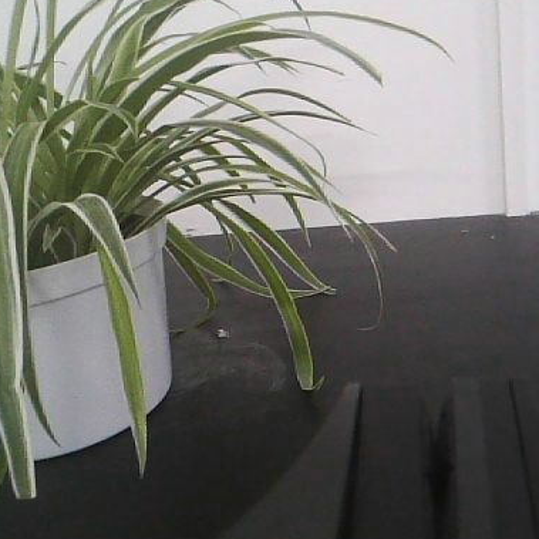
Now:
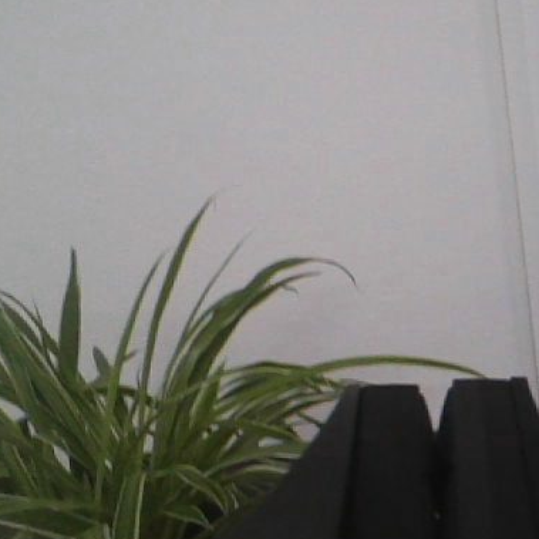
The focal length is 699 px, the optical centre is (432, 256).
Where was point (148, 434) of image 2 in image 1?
[58, 114]
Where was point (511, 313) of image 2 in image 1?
[480, 93]
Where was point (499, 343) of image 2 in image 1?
[466, 126]
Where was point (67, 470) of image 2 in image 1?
out of view
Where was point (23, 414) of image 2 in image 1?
out of view
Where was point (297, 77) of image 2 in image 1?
out of view
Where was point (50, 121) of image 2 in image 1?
out of view
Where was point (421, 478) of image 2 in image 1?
on the gripper
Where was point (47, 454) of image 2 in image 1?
out of view
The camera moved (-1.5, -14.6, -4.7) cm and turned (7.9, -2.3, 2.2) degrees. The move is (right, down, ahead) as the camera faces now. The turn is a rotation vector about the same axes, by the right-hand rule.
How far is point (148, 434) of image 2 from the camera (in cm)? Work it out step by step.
In image 1: (58, 114)
Lens distortion: small
Without the rotation = (58, 114) rotated by (-7.9, 2.3, -2.2) degrees = (96, 227)
Parallax in y = 227 − 434 = -207 px
Pixels from centre = 227 − 256 = -29 px
Depth = (focal length × move down − pixels from centre × move ahead) ÷ parallax = (699 × (-14.6) − (-29) × (-4.7)) ÷ (-207) = (-10205.4 − 136.3) ÷ (-207) = -10341.7 ÷ (-207) = 50.0 cm
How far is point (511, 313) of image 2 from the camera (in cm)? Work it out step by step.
In image 1: (480, 93)
Lens distortion: small
Without the rotation = (480, 93) rotated by (-7.9, 2.3, -2.2) degrees = (503, 189)
Parallax in y = 189 − 313 = -124 px
Pixels from centre = 189 − 256 = -67 px
Depth = (focal length × move down − pixels from centre × move ahead) ÷ parallax = (699 × (-14.6) − (-67) × (-4.7)) ÷ (-124) = (-10205.4 − 314.9) ÷ (-124) = -10520.3 ÷ (-124) = 84.8 cm
